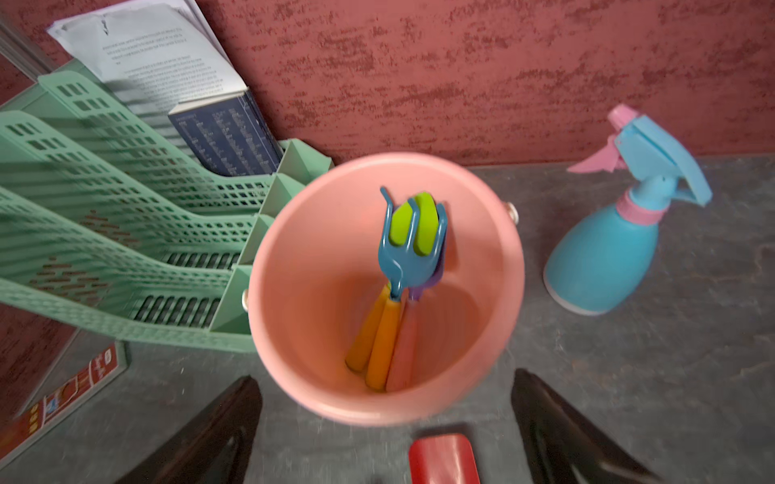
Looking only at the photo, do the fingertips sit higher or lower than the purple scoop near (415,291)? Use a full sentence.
The fingertips are lower in the photo.
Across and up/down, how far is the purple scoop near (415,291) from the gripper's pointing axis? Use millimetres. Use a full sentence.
Aligning the claw with the purple scoop near (415,291) in the gripper frame takes 35 millimetres right and 98 millimetres down.
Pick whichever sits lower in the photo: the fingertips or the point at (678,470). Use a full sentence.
The point at (678,470) is lower in the photo.
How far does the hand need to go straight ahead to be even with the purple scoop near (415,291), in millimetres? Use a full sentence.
Along the tool axis, the purple scoop near (415,291) sits beyond the tool tip by 184 millimetres.
